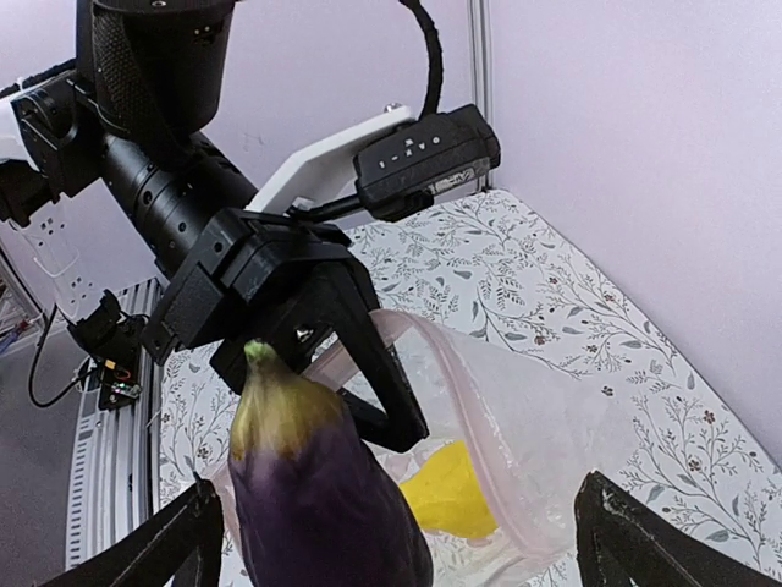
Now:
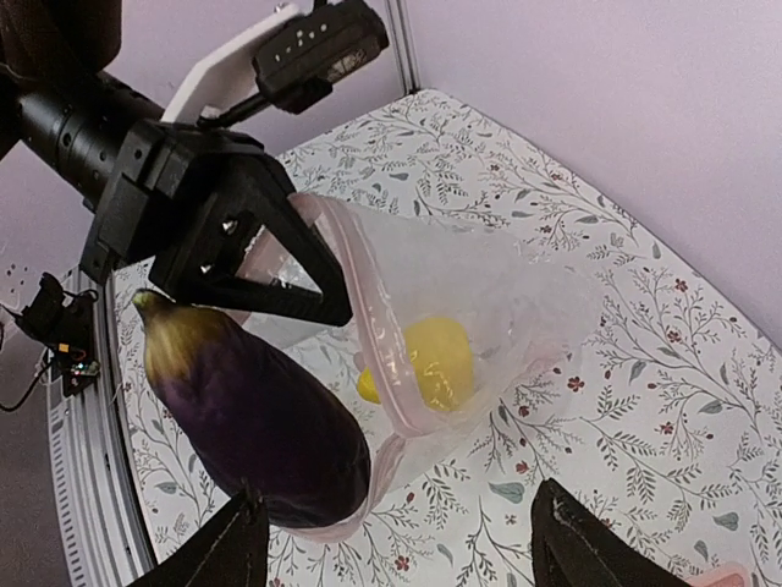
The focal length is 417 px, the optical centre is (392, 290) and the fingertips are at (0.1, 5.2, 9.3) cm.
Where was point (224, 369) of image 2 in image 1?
[337, 461]
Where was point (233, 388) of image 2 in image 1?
[343, 486]
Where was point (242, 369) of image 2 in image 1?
[355, 466]
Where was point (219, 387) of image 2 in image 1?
[327, 479]
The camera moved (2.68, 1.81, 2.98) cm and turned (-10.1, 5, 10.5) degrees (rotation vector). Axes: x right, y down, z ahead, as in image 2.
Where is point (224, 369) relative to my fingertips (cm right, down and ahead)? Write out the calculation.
In image 1: (337, 461)
Lens distortion: too large to triangulate
Depth by eye ≈ 12.6 cm
Right of the camera ≈ -5.5 cm
Down from the camera ≈ 2.6 cm
Offset = (right, down, depth) - fingertips = (-5.5, 2.6, 12.6) - (0.1, 5.2, 9.3) = (-5.6, -2.6, 3.3) cm
Between the fingers? no
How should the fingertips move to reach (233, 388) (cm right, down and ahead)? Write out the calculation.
In image 1: (343, 486)
Lens distortion: too large to triangulate
Depth by eye ≈ 12.7 cm
Right of the camera ≈ -5.2 cm
Down from the camera ≈ 3.2 cm
Offset = (right, down, depth) - fingertips = (-5.2, 3.2, 12.7) - (0.1, 5.2, 9.3) = (-5.3, -2.0, 3.4) cm
Between the fingers? no
